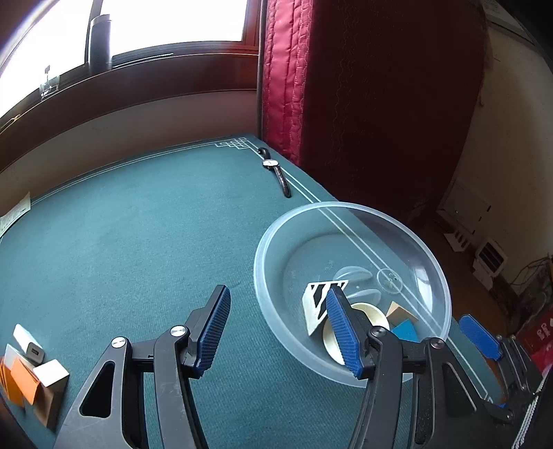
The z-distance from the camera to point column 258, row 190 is 0.334 m.
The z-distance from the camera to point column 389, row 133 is 0.471 m.
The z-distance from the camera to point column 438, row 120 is 0.579 m.
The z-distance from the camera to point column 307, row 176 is 0.382 m.
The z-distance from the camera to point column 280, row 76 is 0.355 m.
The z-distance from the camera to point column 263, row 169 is 0.388 m.
